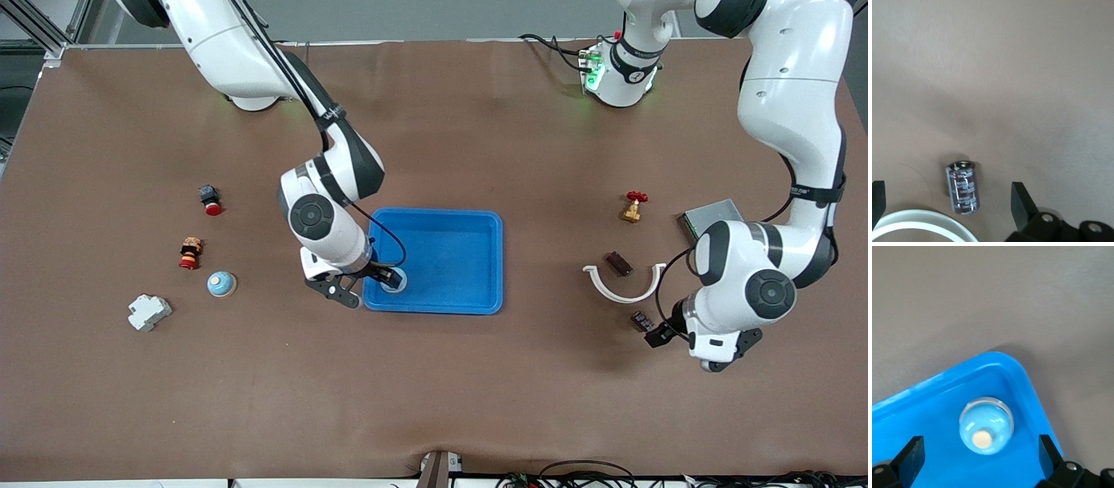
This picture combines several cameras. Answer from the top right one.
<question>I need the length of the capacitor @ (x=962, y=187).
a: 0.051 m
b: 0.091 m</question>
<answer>a</answer>
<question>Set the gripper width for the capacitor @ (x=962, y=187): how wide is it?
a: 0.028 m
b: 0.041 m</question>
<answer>a</answer>
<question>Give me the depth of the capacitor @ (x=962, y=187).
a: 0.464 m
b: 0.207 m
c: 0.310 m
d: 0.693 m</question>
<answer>b</answer>
